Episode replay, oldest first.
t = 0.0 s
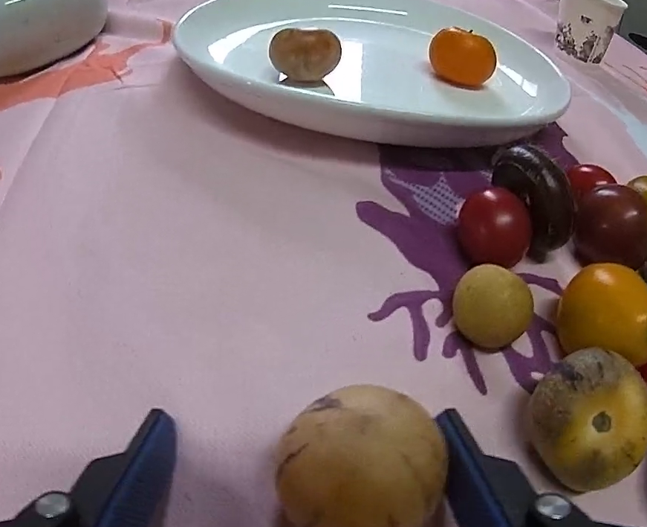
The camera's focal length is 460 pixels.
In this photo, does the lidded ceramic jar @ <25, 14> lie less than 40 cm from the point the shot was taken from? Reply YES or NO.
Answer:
YES
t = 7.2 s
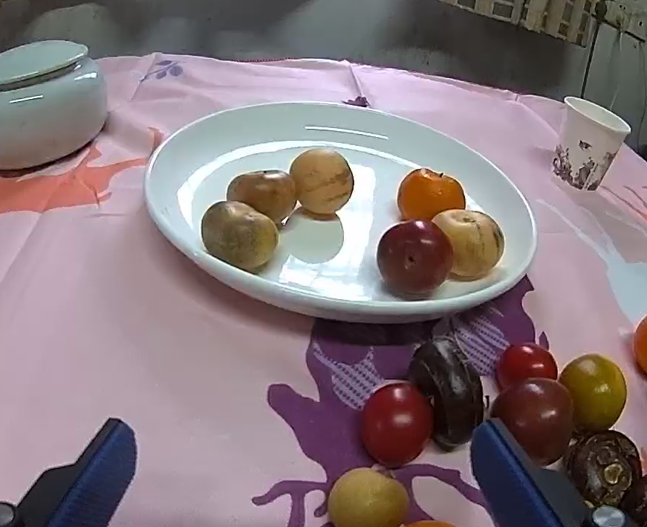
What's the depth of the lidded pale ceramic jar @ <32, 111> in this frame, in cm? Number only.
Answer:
28.1
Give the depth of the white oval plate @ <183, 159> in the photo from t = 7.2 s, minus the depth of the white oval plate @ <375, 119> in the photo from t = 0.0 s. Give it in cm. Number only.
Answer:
11.9
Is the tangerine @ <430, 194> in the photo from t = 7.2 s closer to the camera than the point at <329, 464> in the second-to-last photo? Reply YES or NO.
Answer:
NO
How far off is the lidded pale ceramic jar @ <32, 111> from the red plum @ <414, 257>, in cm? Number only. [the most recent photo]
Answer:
29.4
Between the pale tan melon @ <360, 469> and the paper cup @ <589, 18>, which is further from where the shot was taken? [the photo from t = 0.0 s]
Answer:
paper cup
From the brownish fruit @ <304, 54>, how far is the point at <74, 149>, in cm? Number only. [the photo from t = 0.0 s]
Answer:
13.2
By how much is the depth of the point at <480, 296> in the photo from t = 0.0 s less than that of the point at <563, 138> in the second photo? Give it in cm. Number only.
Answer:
24.8
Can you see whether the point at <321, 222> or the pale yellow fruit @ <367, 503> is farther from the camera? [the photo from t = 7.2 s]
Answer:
point at <321, 222>
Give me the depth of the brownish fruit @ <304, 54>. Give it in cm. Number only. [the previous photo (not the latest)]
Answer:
23.4
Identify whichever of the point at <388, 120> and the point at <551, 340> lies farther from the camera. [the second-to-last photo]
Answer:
point at <388, 120>
